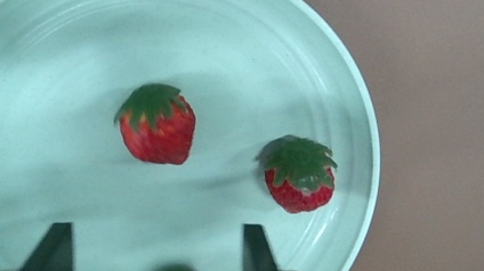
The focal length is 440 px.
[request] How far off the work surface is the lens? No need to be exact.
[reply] The camera is 19 cm above the work surface.
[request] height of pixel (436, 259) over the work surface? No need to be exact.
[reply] Pixel (436, 259) is 0 cm above the work surface.
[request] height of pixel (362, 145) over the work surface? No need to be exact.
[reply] Pixel (362, 145) is 2 cm above the work surface.
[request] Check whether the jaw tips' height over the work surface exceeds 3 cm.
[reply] yes
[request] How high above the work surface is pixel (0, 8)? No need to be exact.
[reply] Pixel (0, 8) is 2 cm above the work surface.
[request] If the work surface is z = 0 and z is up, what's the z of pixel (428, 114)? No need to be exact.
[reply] Pixel (428, 114) is 0 cm above the work surface.
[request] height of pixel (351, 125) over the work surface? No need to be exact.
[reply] Relative to the work surface, the height of pixel (351, 125) is 2 cm.
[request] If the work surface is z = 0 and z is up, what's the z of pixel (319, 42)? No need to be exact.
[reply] Measured up from the work surface, pixel (319, 42) is at 2 cm.
